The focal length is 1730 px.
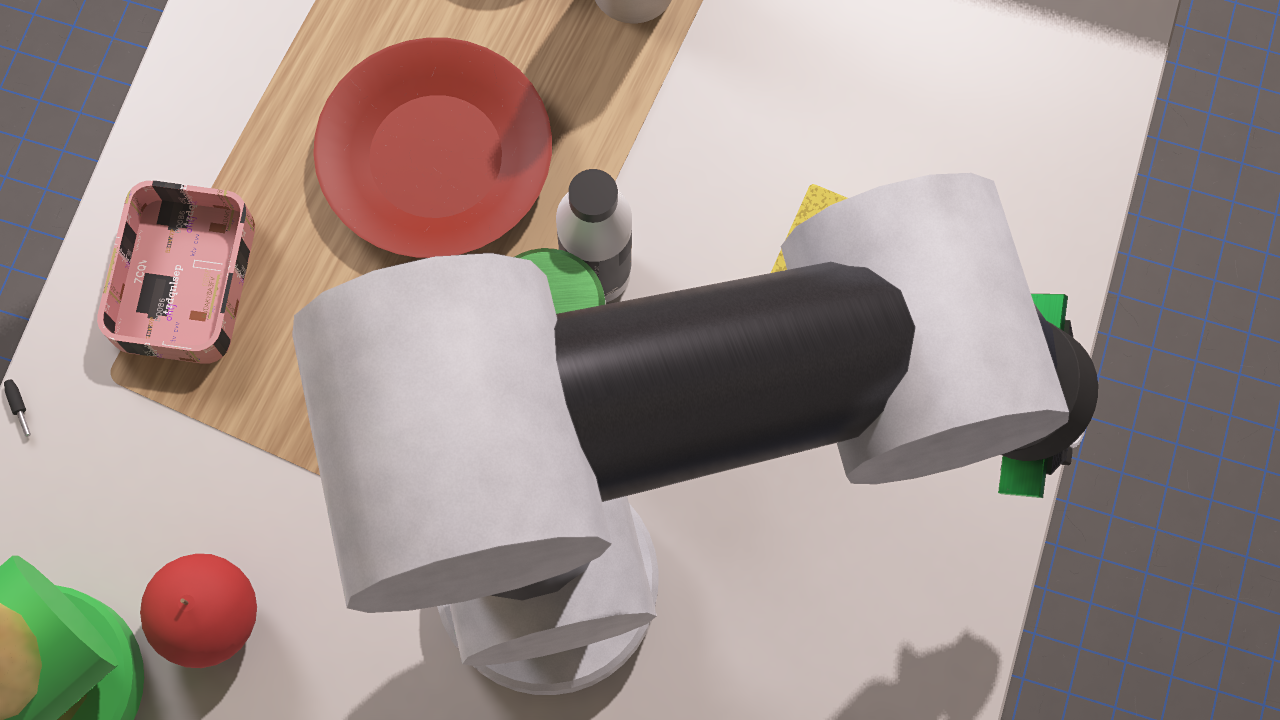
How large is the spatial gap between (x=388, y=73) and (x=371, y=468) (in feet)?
1.977

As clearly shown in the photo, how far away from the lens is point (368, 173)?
119.6 cm

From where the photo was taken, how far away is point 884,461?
79.6 cm

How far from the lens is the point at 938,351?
0.769 m

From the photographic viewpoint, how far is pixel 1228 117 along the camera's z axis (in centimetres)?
223.6

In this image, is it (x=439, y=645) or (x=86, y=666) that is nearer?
(x=86, y=666)

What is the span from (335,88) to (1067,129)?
0.513 metres

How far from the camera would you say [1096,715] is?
2022 millimetres

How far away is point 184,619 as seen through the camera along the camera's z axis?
3.447 ft

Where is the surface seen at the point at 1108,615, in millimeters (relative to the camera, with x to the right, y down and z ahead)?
(557, 304, 2055)

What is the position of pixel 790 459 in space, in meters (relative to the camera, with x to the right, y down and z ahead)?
(0.100, 0.066, 1.149)

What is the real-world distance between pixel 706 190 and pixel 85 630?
19.66 inches

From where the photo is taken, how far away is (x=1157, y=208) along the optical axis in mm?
2200

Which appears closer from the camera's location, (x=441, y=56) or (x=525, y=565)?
(x=525, y=565)

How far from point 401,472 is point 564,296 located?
42.0 cm

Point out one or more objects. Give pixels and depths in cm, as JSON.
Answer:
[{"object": "plate", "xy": [432, 147], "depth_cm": 120.3}, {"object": "tray", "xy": [177, 272], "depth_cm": 117.6}]

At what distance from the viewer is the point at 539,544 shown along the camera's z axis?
659 mm
